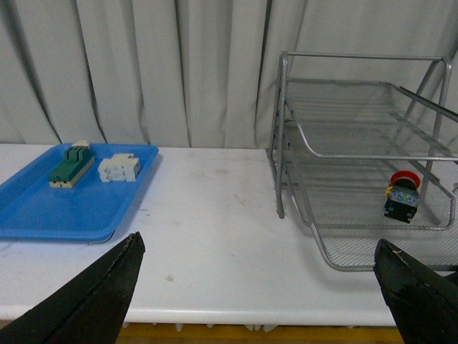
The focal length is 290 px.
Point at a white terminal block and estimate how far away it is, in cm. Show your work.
Position in the image: (119, 168)
Opposite edges: (97, 168), (140, 167)
Size in pixels = sqrt((140 - 97)^2 + (168 - 167)^2) = 43 px
Real size ≈ 8.8 cm
Depth = focal length * real size / size in pixels = 290 * 8.8 / 43 = 59.3 cm
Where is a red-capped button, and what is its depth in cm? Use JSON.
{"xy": [402, 194], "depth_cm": 37.7}
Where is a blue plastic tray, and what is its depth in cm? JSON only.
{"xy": [79, 204], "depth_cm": 54.3}
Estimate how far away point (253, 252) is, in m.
0.44
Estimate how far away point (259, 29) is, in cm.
57.2
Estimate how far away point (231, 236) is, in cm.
47.4
